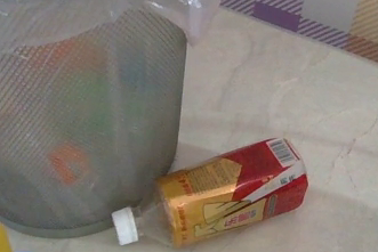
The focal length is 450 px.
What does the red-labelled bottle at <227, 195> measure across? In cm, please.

6.7 cm

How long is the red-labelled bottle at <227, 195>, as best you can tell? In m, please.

0.180 m

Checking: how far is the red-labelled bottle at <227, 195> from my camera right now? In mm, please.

400 mm

